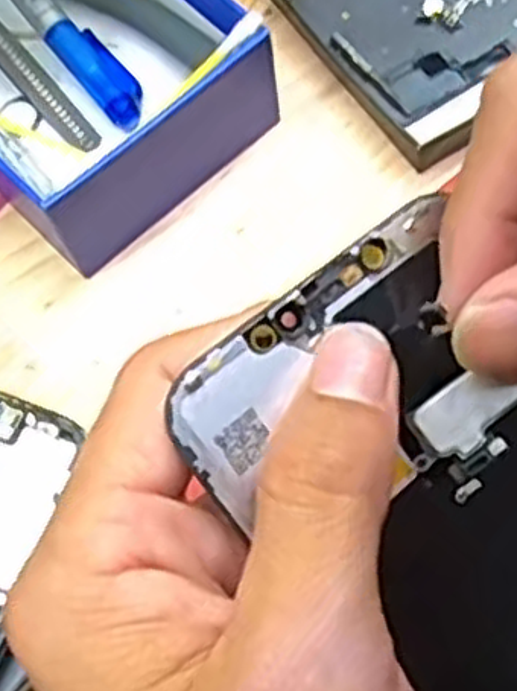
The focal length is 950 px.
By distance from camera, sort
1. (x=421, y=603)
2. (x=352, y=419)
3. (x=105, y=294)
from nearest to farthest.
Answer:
(x=352, y=419) < (x=105, y=294) < (x=421, y=603)

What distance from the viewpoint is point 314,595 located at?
0.463 ft

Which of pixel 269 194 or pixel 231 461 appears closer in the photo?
pixel 231 461

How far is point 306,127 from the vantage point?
0.30 metres

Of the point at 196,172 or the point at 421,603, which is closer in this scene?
the point at 196,172

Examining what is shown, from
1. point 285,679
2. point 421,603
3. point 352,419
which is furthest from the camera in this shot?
point 421,603

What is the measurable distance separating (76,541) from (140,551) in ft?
0.03

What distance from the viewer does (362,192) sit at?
0.967ft

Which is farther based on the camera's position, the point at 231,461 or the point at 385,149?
the point at 385,149

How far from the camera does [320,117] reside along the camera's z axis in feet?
1.00

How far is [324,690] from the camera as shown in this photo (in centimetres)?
13.5

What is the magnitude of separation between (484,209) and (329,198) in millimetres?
135

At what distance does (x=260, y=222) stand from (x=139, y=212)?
0.04 meters

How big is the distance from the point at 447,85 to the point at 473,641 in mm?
199

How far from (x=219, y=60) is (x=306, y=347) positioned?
0.12 m

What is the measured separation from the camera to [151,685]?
0.15 metres

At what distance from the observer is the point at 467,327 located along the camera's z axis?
6.46 inches

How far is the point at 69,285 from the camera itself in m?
0.29

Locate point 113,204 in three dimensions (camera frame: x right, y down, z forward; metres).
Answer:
(-0.043, -0.042, 0.289)

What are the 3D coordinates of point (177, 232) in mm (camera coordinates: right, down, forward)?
(-25, -35, 294)

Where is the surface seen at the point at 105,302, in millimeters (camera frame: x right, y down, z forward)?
(-45, -13, 290)

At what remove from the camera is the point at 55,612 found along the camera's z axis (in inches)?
6.17

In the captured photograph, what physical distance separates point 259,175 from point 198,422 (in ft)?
0.47
